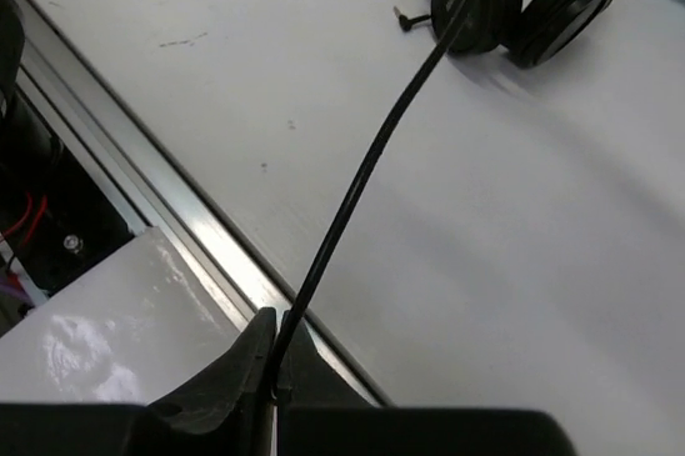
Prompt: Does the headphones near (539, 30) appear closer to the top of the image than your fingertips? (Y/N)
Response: Y.

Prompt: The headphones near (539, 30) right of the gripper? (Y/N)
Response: Y.

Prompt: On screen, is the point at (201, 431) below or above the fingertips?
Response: Below.

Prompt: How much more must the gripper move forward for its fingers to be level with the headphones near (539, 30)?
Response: 10.3 inches.

